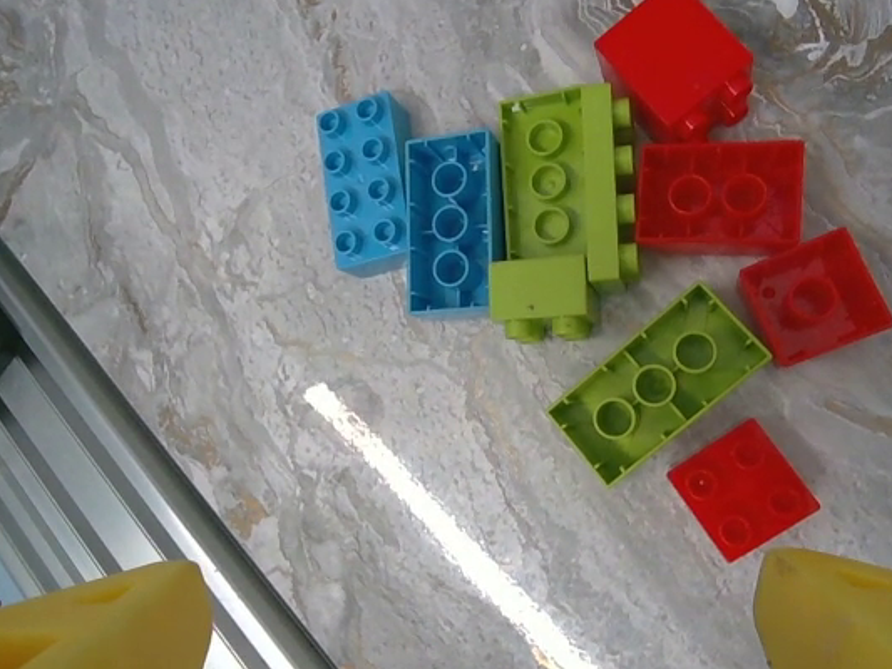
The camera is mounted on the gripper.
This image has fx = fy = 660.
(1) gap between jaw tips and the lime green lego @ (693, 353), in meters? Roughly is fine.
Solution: 0.13m
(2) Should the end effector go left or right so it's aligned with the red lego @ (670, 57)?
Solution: right
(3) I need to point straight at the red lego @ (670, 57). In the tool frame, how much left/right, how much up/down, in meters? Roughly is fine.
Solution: right 0.06m / up 0.06m
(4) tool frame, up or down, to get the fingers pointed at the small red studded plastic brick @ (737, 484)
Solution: down
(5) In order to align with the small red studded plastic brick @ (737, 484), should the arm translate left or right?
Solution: right
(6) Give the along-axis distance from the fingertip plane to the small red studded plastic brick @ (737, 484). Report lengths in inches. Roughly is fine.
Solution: 3in
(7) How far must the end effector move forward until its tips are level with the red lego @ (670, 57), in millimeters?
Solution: 148mm
